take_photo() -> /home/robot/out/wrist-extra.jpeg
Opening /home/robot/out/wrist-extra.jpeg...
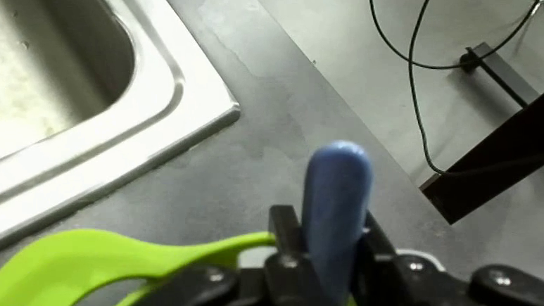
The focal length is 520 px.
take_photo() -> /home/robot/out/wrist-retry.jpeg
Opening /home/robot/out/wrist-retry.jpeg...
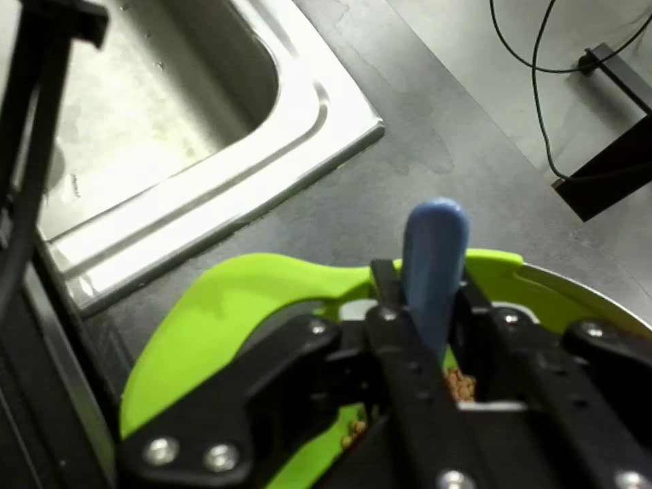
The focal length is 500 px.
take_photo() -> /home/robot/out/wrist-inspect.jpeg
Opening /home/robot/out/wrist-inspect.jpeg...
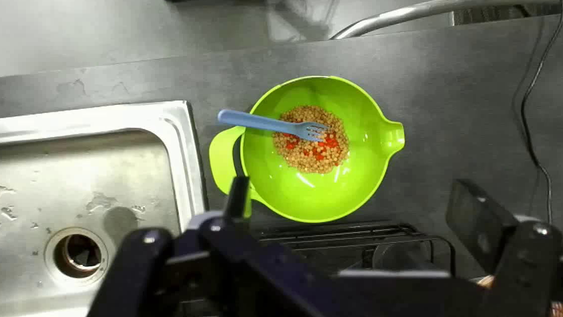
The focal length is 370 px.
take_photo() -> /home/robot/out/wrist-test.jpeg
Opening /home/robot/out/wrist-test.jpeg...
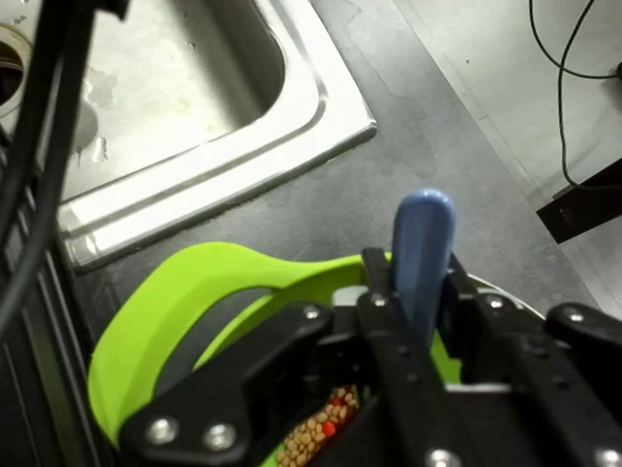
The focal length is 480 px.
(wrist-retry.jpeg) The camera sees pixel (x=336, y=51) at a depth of 32.1 centimetres.
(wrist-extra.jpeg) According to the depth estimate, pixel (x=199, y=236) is 27.2 centimetres from the camera.
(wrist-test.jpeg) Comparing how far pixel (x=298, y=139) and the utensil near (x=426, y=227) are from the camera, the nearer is the utensil near (x=426, y=227).
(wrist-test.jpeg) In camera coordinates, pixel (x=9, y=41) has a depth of 46.9 centimetres.
